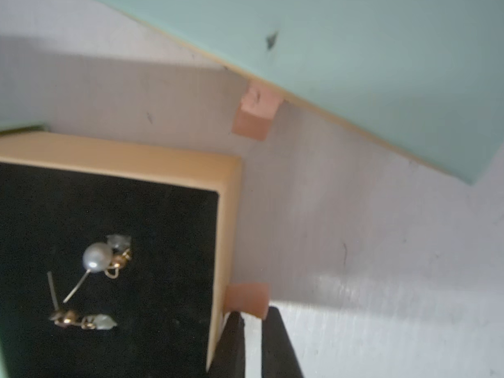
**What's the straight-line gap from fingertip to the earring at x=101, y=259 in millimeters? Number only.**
51

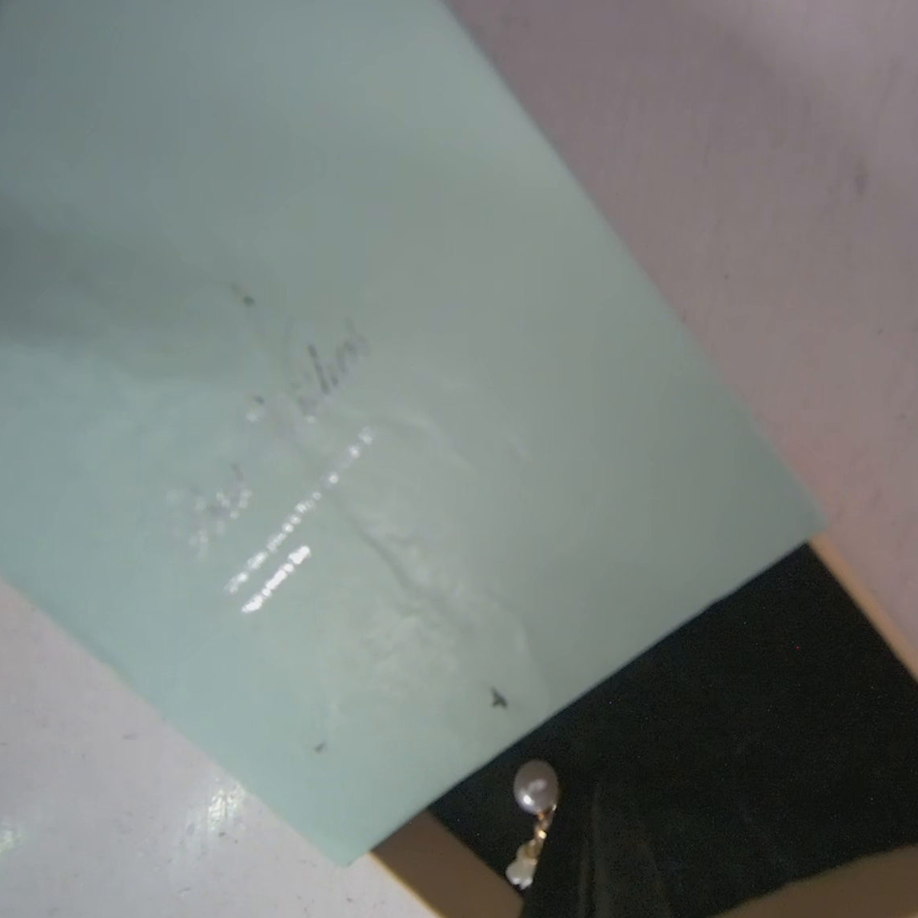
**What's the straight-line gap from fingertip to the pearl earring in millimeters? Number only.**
22

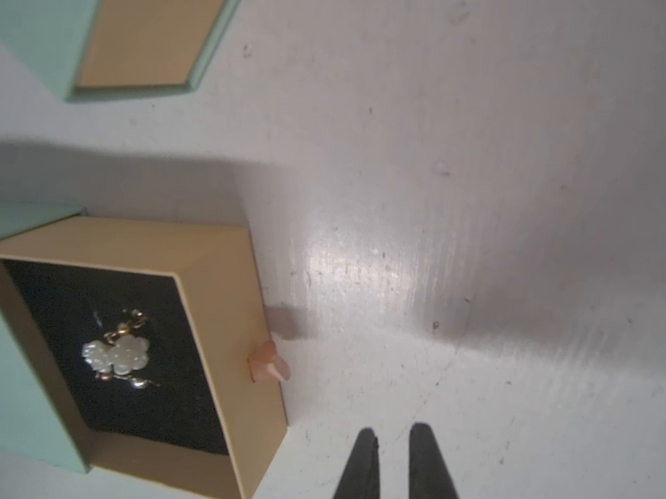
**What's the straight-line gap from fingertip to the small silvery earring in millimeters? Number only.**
101

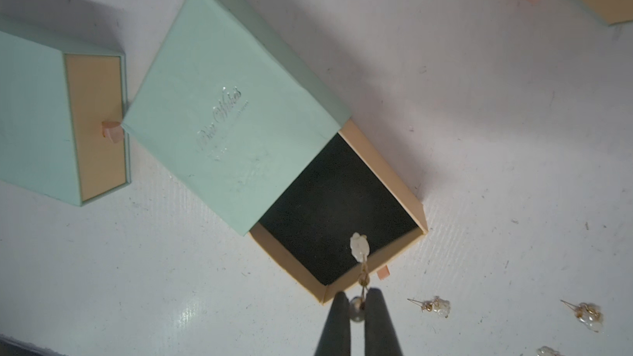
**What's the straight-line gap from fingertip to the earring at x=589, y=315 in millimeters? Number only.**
200

